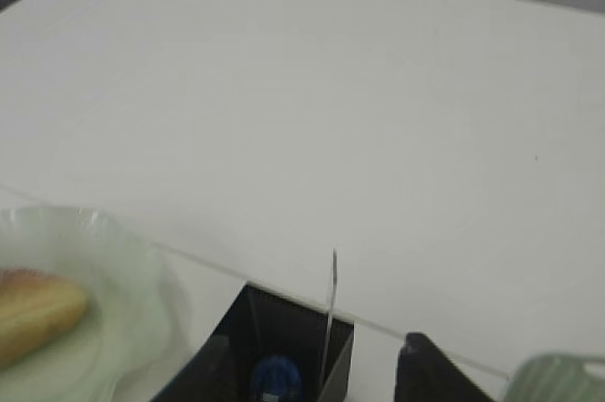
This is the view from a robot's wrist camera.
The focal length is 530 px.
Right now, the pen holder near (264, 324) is 0.235 meters from the gripper tips.
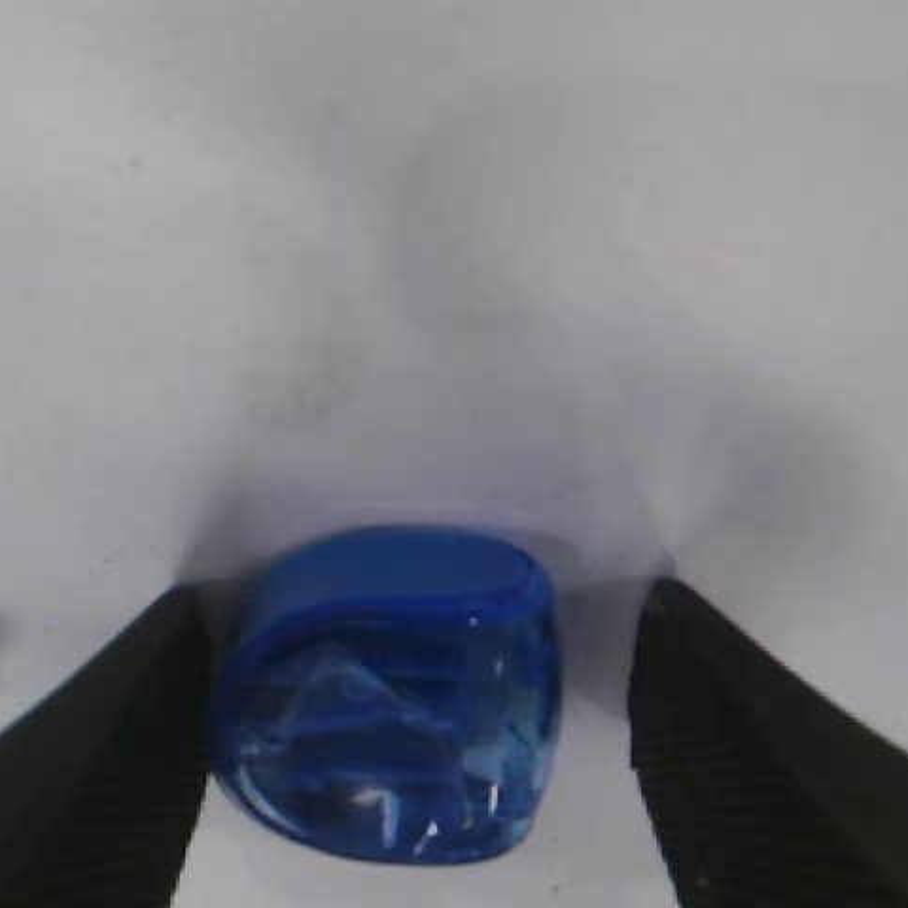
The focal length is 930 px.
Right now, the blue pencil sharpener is 0.021 meters from the gripper tips.
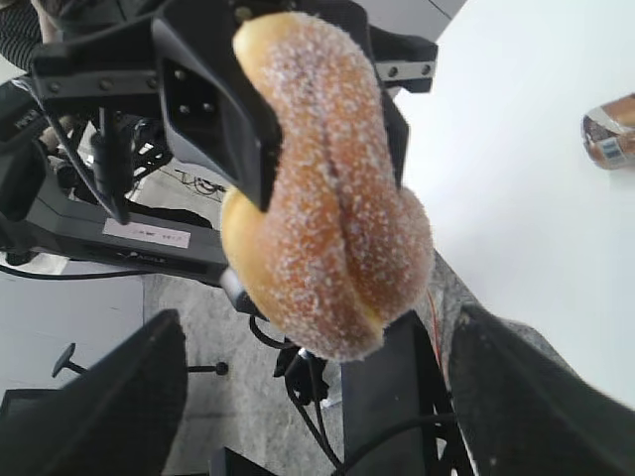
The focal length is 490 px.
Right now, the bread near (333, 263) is 0.027 meters from the gripper tips.
